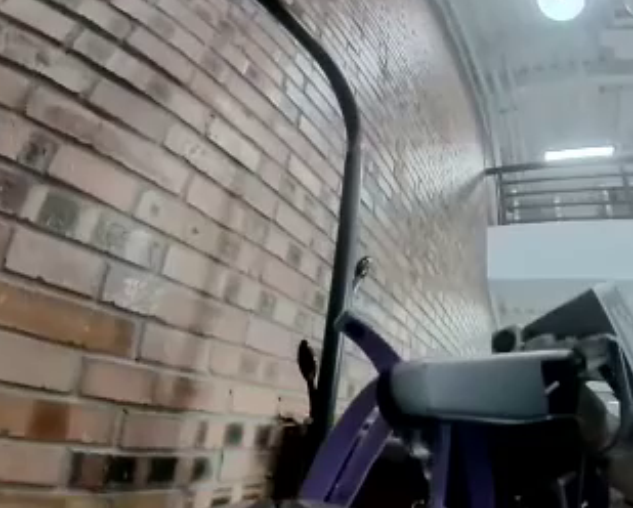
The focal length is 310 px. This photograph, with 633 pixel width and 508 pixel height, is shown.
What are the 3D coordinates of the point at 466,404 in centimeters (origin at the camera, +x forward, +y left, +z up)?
(11.3, -6.4, -5.9)

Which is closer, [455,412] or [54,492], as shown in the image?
[455,412]

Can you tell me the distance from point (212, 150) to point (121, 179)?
0.569ft

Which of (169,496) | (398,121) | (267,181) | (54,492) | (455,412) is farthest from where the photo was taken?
(398,121)

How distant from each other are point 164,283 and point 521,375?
42.9 cm

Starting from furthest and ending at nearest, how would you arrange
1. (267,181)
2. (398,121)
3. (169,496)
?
(398,121), (267,181), (169,496)

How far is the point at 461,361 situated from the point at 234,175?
0.517 meters

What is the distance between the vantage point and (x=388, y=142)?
1.180 meters

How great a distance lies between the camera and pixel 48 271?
0.292 meters

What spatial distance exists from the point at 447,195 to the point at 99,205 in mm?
1897

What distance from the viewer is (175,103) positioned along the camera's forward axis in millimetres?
477

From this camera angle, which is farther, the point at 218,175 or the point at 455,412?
the point at 218,175

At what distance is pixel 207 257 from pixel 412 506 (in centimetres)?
49.2

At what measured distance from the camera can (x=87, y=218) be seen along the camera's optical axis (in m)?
0.343

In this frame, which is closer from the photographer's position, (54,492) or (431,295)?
(54,492)

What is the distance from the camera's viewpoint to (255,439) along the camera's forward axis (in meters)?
0.495

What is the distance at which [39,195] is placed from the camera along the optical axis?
0.299 meters

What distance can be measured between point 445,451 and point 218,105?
0.608 m

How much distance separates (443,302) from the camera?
1646mm

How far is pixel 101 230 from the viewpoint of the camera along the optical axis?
35.5 cm

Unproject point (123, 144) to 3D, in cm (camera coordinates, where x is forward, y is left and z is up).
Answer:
(39.9, 26.2, 16.9)

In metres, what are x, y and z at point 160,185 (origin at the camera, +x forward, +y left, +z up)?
(0.436, 0.224, 0.111)

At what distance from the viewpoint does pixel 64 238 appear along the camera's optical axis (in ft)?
1.034
